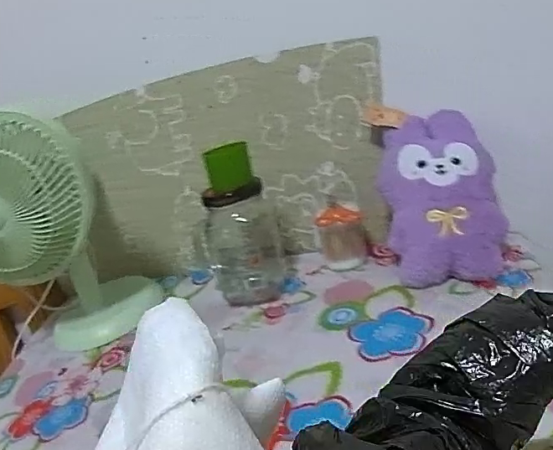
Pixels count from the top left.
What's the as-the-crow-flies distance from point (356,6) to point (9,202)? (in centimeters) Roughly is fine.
46 cm.
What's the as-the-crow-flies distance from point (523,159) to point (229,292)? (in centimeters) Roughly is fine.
42 cm.
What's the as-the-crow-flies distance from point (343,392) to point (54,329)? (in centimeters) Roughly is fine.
46 cm.
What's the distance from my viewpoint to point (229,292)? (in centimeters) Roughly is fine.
62 cm.
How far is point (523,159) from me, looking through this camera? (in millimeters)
641 mm.
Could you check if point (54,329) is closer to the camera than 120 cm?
Yes.
